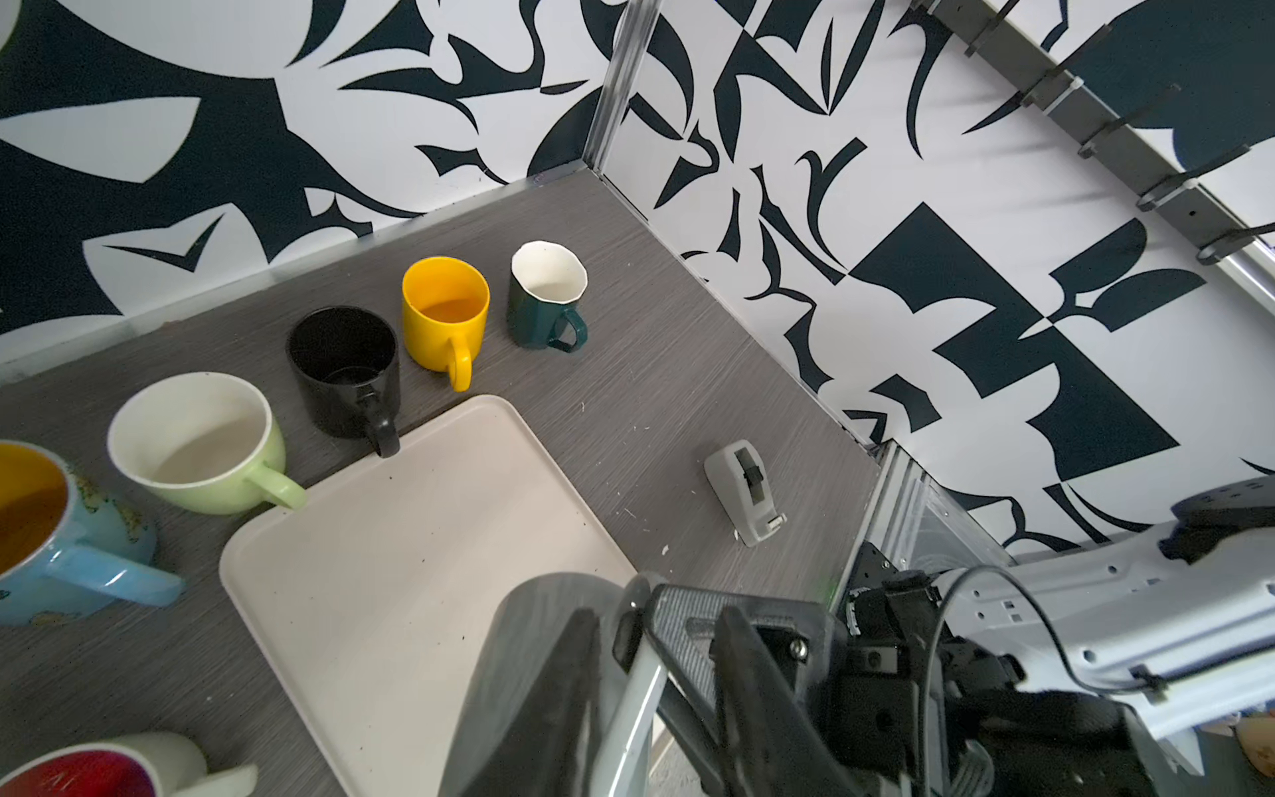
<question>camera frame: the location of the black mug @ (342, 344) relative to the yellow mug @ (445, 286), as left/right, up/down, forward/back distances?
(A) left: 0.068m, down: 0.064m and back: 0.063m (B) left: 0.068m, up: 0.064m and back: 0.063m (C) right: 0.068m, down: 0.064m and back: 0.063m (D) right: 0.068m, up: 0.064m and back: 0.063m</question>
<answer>(A)</answer>
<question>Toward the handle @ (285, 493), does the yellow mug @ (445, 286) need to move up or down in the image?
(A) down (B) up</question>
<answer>(A)</answer>
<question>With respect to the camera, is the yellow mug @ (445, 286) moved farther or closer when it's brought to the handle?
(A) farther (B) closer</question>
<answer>(B)</answer>
